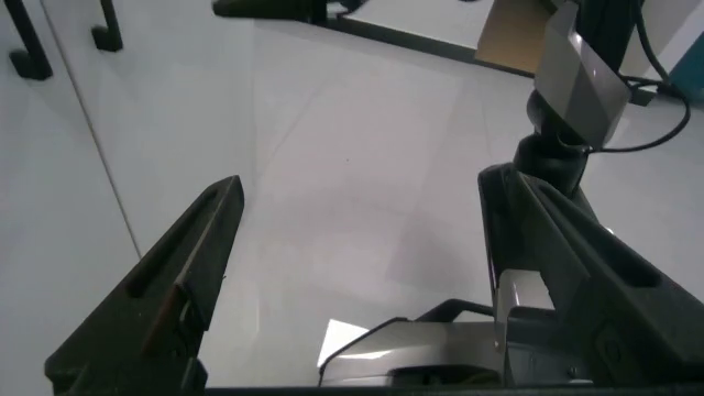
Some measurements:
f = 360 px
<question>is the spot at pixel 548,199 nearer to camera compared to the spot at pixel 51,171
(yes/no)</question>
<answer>Yes</answer>
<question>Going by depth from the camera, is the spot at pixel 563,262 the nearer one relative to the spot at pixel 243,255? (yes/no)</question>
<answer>Yes</answer>
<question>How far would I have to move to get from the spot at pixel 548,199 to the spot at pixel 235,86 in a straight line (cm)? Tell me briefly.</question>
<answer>Roughly 71.6 centimeters in a straight line.</answer>
